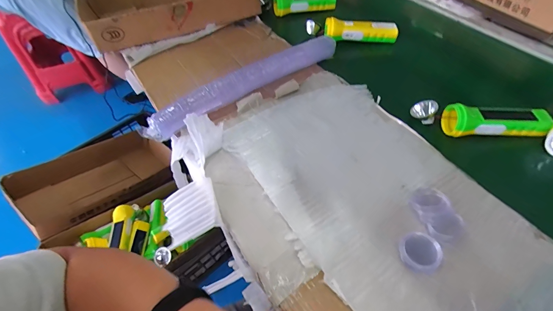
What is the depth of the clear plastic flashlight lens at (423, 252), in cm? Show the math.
Edge pixels: (399, 252), (442, 252)
True span ≈ 5.3 cm
Span in the image = 442 - 399 = 43 px
Focal length ≈ 300 px
Depth = focal length × true span / span in the image = 300 × 5.3 / 43 = 37.0 cm
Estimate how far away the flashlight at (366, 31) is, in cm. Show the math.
Edge pixels: (324, 28), (398, 34)
True span ≈ 17.0 cm
Span in the image = √((398 - 324)² + (34 - 28)²) = 74 px
Depth = focal length × true span / span in the image = 300 × 17.0 / 74 = 68.9 cm
